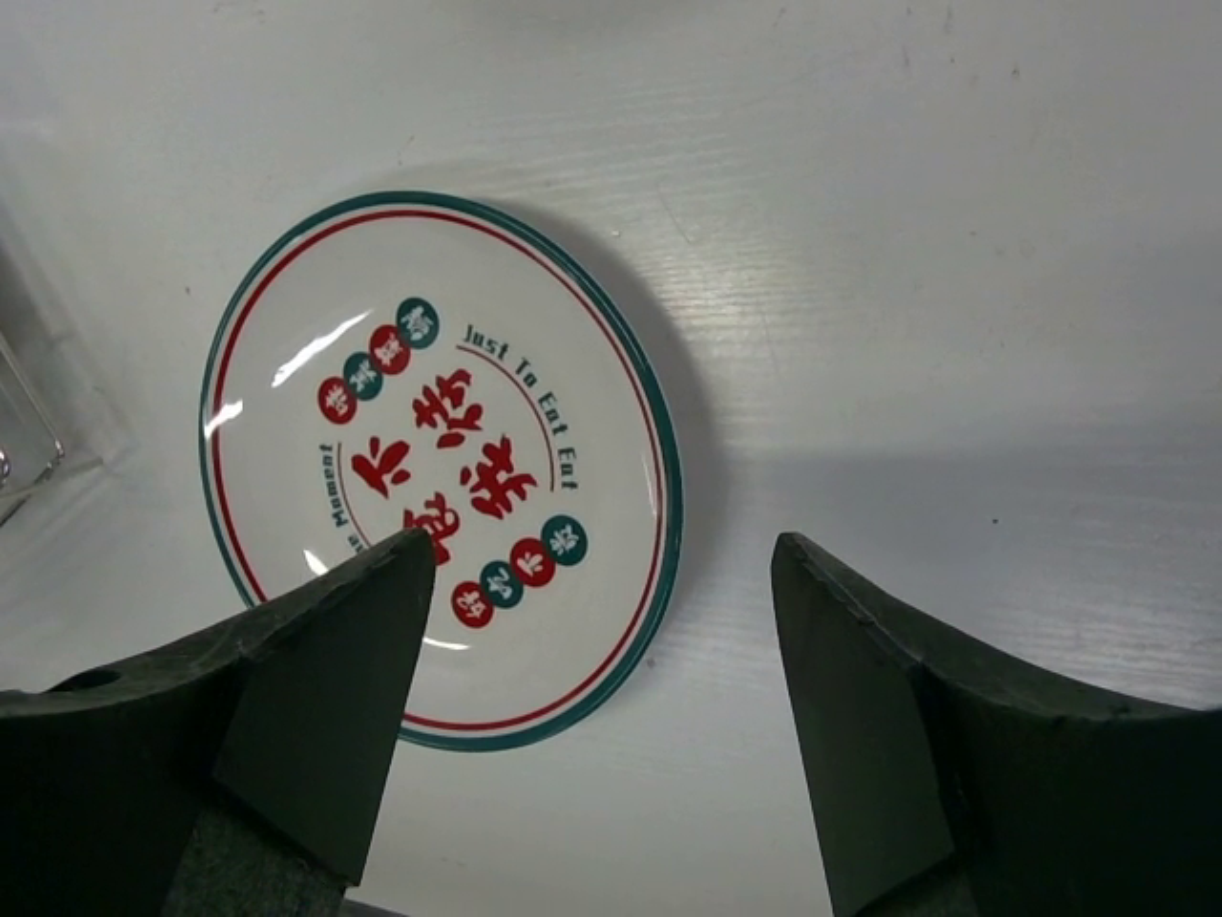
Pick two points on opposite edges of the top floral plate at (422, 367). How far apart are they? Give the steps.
True size ~ 19.6 cm
Edges: (242, 285), (651, 639)
Apparent size = sqrt((651 - 242)**2 + (639 - 285)**2) = 541 px
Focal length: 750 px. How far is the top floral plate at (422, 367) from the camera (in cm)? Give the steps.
Depth = focal length * true size / apparent size = 750 * 19.6 / 541 = 27.2 cm
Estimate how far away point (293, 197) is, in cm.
28.6
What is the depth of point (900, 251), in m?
0.215
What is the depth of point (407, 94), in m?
0.261
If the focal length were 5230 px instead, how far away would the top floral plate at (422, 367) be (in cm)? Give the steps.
Depth = focal length * true size / apparent size = 5230 * 19.6 / 541 = 189.5 cm
